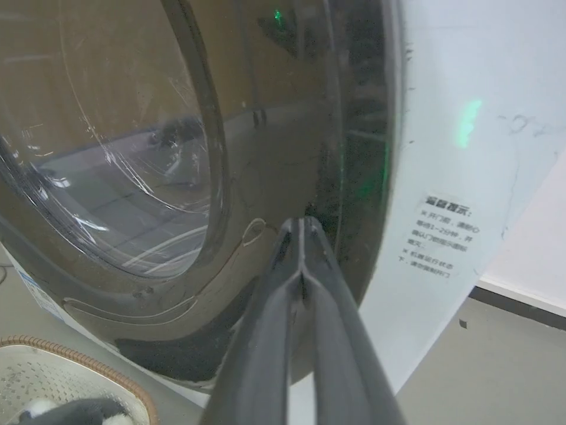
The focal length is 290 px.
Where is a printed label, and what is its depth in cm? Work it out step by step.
Location: (443, 235)
Edge pixels: (412, 224), (468, 249)
Span in the image = sqrt((468 - 412)^2 + (249 - 224)^2) = 61 px
True span ≈ 3.4 cm
Distance from the camera = focal length * true span / span in the image = 290 * 3.4 / 61 = 16.2 cm
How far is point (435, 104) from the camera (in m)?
0.136
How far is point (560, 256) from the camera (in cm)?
65.7
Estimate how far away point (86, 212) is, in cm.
32.5
